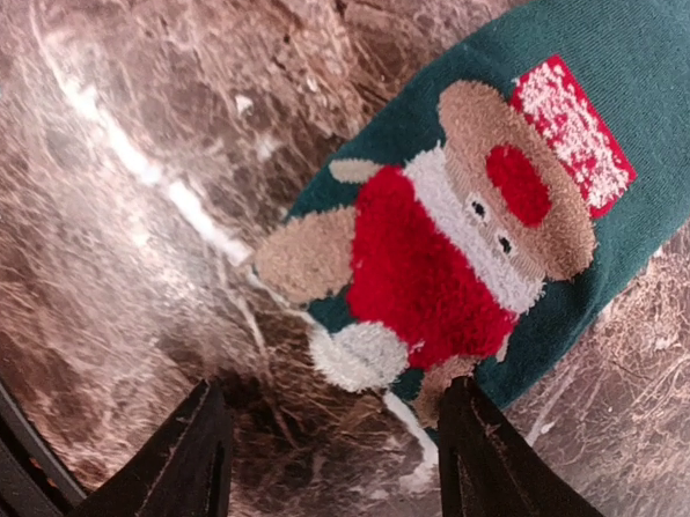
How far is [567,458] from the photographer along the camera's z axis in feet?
0.374

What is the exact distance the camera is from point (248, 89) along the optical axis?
0.082 m

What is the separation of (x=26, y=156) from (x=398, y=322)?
97mm

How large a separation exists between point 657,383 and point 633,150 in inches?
3.75

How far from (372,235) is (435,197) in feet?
0.050

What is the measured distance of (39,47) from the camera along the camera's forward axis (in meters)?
0.070

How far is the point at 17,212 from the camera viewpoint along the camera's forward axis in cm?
7.6

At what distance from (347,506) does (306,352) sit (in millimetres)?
53

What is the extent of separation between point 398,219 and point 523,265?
34 millimetres

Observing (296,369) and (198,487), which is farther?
(296,369)

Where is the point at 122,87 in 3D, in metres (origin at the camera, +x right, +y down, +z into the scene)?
(-0.052, -0.040, 0.077)

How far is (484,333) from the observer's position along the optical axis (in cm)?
8.4

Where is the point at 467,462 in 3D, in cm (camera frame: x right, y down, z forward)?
(2.6, 4.2, 7.3)

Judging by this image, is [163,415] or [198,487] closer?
[198,487]

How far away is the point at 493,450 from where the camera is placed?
0.202 ft

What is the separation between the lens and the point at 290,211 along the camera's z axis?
81mm

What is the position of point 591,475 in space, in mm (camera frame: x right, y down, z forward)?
(97, 84, 119)

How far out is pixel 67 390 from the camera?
0.084 meters

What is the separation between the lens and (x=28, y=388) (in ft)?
0.268
